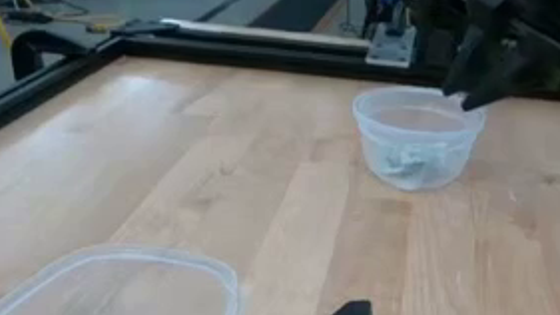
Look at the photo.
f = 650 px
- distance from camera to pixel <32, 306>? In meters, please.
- ~0.382 m
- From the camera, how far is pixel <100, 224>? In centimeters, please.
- ~46.2 cm
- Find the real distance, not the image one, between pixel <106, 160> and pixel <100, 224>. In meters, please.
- ~0.099 m
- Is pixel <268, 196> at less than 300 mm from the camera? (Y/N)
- N
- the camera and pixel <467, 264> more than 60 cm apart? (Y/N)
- N
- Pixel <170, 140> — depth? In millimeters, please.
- ~589 mm
